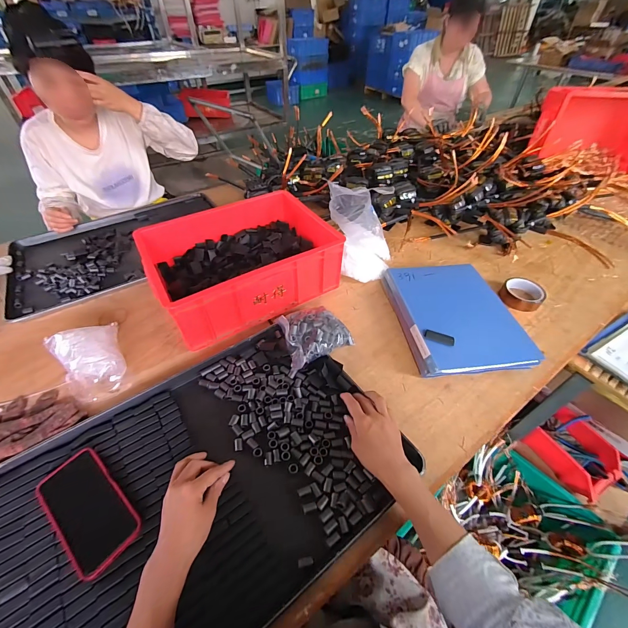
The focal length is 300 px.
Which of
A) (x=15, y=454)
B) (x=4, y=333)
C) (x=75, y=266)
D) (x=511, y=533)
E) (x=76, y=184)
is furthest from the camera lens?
(x=76, y=184)

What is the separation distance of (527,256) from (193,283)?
2.999ft

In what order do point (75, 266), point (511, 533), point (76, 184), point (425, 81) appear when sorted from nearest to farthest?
point (75, 266) → point (511, 533) → point (76, 184) → point (425, 81)

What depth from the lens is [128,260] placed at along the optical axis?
0.842 meters

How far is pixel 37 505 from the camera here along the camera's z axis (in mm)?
434

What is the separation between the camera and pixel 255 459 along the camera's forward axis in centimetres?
48.5

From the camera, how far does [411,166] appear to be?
1.208 metres

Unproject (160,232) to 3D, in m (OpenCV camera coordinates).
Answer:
(-0.365, -0.195, 0.716)

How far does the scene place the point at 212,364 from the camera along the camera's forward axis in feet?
1.986

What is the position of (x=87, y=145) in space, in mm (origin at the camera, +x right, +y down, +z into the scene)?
(-748, -555, 991)

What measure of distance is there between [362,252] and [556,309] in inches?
19.44

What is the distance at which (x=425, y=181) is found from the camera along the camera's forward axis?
1.055 meters

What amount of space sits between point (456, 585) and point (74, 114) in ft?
4.460

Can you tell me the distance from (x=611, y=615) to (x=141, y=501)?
4.395ft

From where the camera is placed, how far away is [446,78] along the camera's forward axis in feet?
5.634

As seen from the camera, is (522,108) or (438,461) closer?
(438,461)

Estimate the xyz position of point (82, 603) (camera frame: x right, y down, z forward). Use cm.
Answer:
(-28.3, 35.3, 36.6)

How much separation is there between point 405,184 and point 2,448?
1127mm

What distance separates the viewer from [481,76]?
170.1 centimetres

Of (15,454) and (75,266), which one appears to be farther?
(75,266)

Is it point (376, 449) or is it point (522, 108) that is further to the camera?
point (522, 108)

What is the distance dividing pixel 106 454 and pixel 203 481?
190 millimetres

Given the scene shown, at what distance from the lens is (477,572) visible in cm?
34.4
